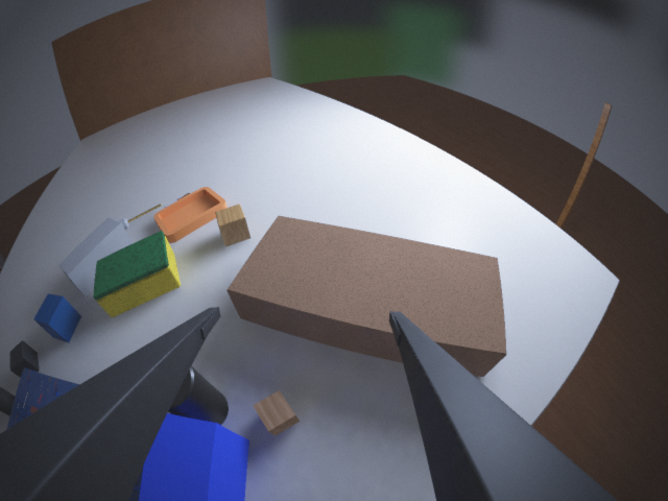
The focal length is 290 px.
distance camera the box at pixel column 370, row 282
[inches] The distance between the lens and the box at pixel column 370, row 282 is 8.5 inches.
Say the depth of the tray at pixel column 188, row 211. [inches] The tray at pixel column 188, row 211 sits 14.2 inches from the camera.
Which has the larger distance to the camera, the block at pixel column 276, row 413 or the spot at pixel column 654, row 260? From the camera's viewpoint, the farther of the block at pixel column 276, row 413 and the spot at pixel column 654, row 260 is the spot at pixel column 654, row 260.
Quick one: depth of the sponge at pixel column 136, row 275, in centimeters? The sponge at pixel column 136, row 275 is at a depth of 23.1 centimeters.
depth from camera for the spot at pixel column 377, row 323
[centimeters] The spot at pixel column 377, row 323 has a depth from the camera of 19.0 centimeters.
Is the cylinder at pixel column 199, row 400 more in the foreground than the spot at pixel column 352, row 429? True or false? True
